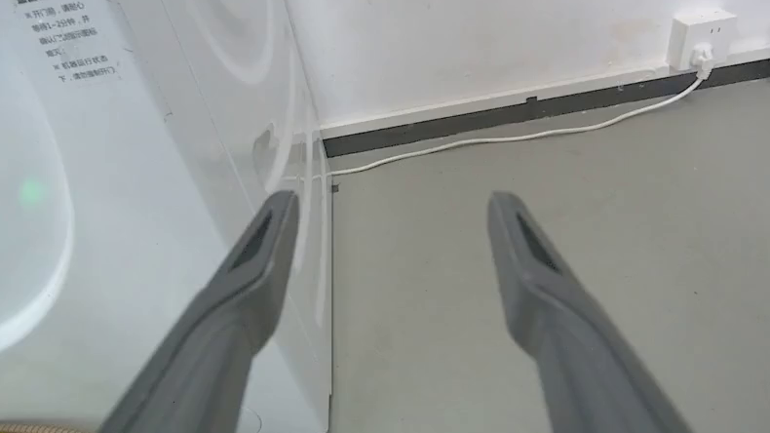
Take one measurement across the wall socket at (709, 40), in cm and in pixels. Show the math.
Real span ~ 10.8 cm
Edges: (669, 40), (732, 40)
Span in the image = 732 - 669 = 63 px
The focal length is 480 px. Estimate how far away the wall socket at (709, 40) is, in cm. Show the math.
Distance = focal length * real span / span in the image = 480 * 10.8 / 63 = 82.3 cm
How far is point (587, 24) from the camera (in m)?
0.798
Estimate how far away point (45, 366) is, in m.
0.386
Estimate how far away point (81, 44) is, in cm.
22.9
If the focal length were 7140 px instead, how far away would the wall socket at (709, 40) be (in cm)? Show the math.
Distance = focal length * real span / span in the image = 7140 * 10.8 / 63 = 1224.0 cm
